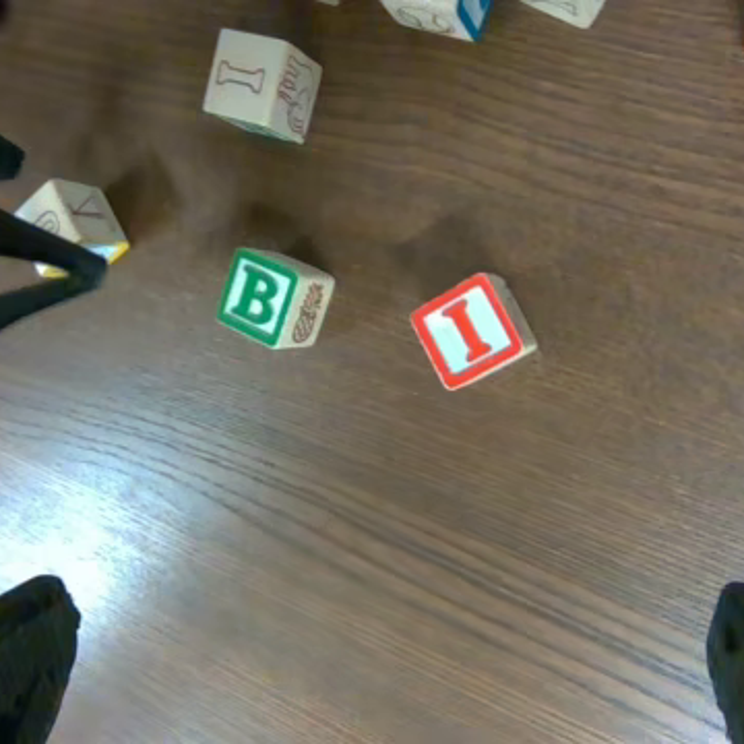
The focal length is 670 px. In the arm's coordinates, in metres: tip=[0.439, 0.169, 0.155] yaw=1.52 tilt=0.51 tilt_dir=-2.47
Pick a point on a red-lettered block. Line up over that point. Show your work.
Red-lettered block: at (474, 333)
Spot straight below the gripper: (543, 443)
Offset right in the image ≈ -0.019 m
Offset up in the image ≈ 0.040 m
Image right, in the arm's axes = (cos(yaw), sin(yaw)) = (cos(1.52), sin(1.52)) = (0.051, 0.999)
Image up, in the arm's axes = (-sin(yaw), cos(yaw)) = (-0.999, 0.051)
Move = offset right · image right + offset up · image up = -0.019 · (0.051, 0.999) + 0.040 · (-0.999, 0.051) = (-0.041, -0.017) m
New position = tip + move = (0.439, 0.169) + (-0.041, -0.017) = (0.398, 0.152) m
Length of the move = √((-0.041)² + (-0.017)²) = 0.044 m
Lined up before the move (within 0.02 m)? 0.044 ≥ 0.02, so no
